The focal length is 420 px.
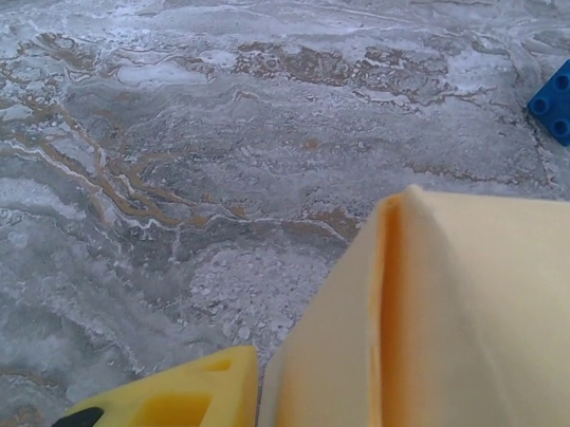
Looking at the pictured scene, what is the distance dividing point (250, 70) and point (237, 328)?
4.96 inches

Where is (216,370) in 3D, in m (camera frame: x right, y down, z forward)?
(-0.013, 0.029, 0.077)

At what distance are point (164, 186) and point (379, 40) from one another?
15.3 cm

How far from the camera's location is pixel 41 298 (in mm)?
130

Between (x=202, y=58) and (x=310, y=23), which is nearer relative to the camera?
(x=202, y=58)

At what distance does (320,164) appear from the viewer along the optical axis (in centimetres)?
18.0

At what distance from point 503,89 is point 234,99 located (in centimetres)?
15.4

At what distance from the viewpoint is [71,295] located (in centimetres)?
13.2

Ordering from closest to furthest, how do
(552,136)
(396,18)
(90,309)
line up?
(90,309) → (552,136) → (396,18)

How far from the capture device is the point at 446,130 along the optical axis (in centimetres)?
20.6

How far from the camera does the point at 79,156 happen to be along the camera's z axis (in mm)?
159

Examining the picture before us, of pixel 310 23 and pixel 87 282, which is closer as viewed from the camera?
pixel 87 282

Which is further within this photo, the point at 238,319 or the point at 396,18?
the point at 396,18

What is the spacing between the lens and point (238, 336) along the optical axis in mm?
135

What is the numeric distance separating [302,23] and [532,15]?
174mm

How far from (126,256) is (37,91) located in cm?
8.7

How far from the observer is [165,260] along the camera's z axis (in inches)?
5.67

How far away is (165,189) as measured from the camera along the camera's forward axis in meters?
0.159

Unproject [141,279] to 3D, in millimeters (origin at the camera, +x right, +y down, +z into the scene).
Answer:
(-48, 22, 139)

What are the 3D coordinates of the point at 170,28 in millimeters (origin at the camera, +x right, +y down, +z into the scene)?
(-58, -93, 207)

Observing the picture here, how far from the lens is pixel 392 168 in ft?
0.611

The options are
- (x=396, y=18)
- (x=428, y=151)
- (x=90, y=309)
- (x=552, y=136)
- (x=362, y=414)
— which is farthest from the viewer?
(x=396, y=18)
